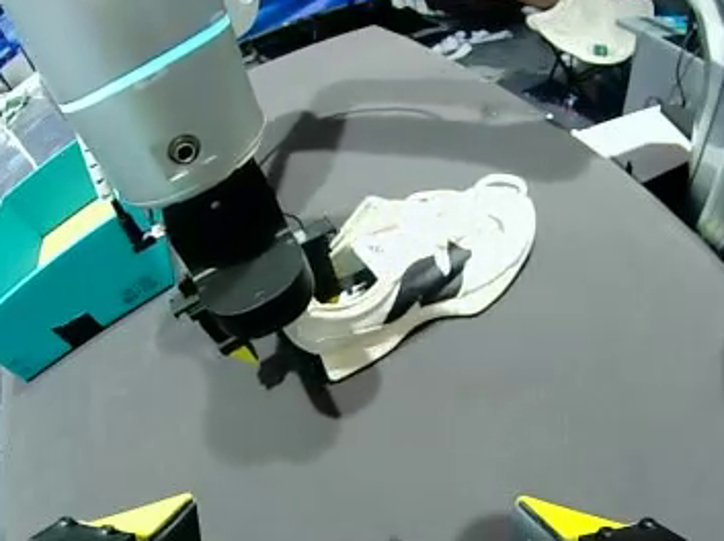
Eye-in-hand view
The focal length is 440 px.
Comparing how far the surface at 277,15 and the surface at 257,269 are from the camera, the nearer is the surface at 257,269.
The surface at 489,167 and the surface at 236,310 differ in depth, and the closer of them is the surface at 236,310.
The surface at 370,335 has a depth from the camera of 39.4 cm.
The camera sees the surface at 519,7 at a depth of 305.9 cm.
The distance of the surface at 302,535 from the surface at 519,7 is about 398.1 cm.
